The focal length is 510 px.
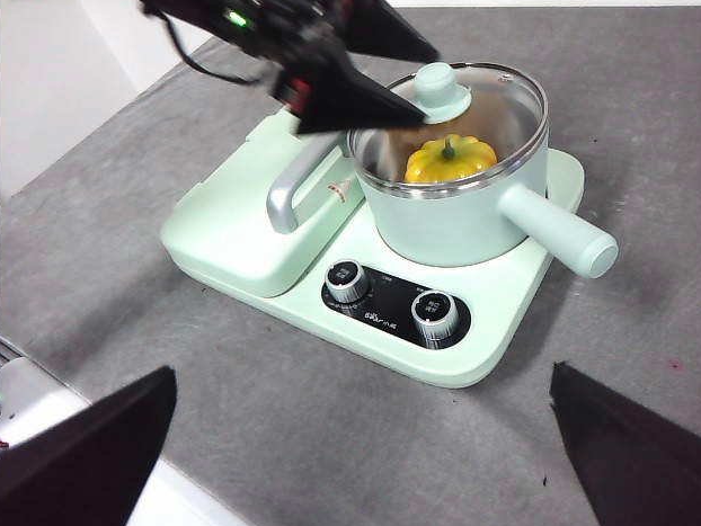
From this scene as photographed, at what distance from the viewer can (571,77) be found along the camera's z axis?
2.050 ft

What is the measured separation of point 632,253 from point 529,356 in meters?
0.136

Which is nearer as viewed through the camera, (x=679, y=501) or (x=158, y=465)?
(x=679, y=501)

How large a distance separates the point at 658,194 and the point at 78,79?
1514 millimetres

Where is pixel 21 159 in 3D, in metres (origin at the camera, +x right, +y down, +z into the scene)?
(-0.897, -0.284, 1.415)

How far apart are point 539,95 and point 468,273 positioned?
14.6cm

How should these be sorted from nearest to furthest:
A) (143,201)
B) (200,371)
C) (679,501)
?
(679,501)
(200,371)
(143,201)

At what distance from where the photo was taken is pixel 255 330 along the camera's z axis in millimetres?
507

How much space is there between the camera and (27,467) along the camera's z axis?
3.15 inches

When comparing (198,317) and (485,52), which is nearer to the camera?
(198,317)

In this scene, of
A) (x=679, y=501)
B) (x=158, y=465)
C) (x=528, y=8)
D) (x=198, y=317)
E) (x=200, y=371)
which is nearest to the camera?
(x=679, y=501)

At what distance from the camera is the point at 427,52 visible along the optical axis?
0.391 metres

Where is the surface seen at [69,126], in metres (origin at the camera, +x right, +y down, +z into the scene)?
(-0.805, -0.391, 1.481)

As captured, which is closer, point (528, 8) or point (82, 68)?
point (528, 8)

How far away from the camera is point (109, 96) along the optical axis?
1541mm

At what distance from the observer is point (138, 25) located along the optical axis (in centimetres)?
134.6

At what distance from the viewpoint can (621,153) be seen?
0.519 m

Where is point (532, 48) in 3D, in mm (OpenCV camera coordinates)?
(248, -292, 688)

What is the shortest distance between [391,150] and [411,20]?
510 mm

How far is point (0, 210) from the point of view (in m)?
0.813

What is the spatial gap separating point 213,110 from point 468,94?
0.561 meters

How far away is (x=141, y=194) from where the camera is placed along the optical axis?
0.730 m

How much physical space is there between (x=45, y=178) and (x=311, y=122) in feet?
2.207
